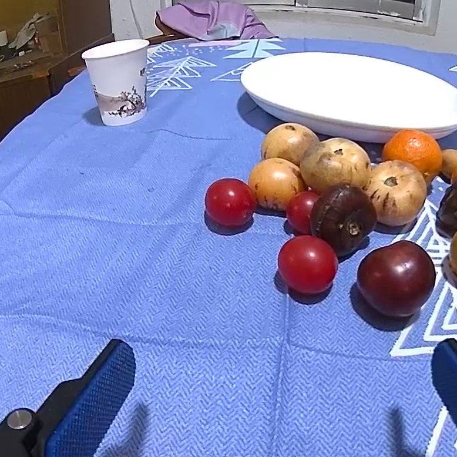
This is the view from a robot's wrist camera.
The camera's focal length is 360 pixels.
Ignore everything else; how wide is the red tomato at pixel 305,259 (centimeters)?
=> 3.0
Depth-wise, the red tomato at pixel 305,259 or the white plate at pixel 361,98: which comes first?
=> red tomato
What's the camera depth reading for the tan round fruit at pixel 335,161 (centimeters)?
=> 21.1
